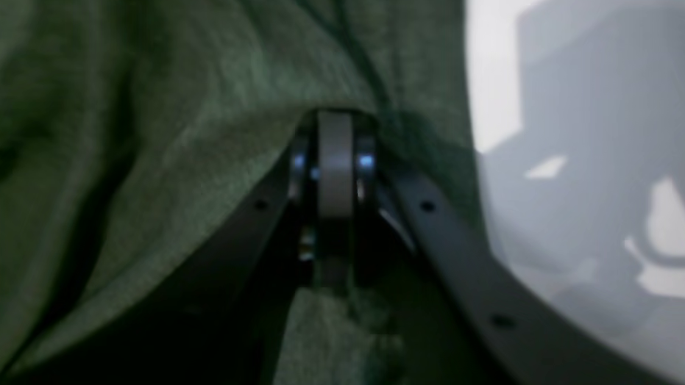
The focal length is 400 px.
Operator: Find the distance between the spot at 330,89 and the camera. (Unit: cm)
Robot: 11.4 cm
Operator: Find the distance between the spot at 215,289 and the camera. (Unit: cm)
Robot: 6.2 cm
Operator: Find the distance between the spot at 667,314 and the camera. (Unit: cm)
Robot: 11.2 cm
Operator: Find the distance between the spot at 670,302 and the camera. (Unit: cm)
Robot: 11.0 cm
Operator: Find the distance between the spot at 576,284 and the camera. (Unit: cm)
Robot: 11.4 cm
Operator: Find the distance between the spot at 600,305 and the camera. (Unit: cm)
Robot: 11.5 cm
